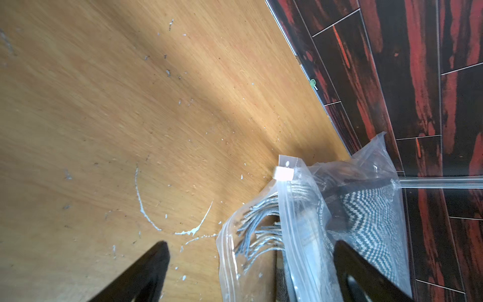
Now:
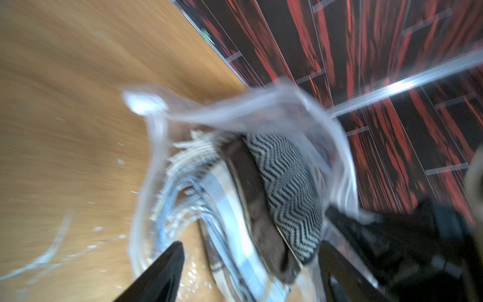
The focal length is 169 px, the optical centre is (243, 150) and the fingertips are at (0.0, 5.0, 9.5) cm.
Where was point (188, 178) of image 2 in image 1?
[283, 210]
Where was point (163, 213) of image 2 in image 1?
[252, 225]
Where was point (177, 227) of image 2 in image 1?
[262, 245]
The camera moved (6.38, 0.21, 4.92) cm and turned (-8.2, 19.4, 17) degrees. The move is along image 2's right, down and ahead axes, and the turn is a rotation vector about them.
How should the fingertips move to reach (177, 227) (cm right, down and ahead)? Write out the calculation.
Match in image 1: (262, 245)
Lens distortion: small
Corrected for the turn = (262, 245) rotated by (8.2, -19.4, -17) degrees = (227, 214)
Disparity in x = 227 − 177 = 50 px
Pixels from centre = 227 − 243 = -16 px
Depth = (focal length × move right − pixels from centre × move ahead) / disparity = (169 × 6.38 − (-16) × 4.92) / 50 = (1078.22 − (-78.72)) / 50 = 1156.94 / 50 = 23.1 cm
Right of the camera ≈ -9.1 cm
Down from the camera ≈ 9.9 cm
From the fingertips = (right, down, depth) − fingertips = (-9.1, 9.9, 23.1) − (0.0, 5.0, 9.5) = (-9.1, 4.9, 13.6) cm
Would the fingertips close on that exact spot? no
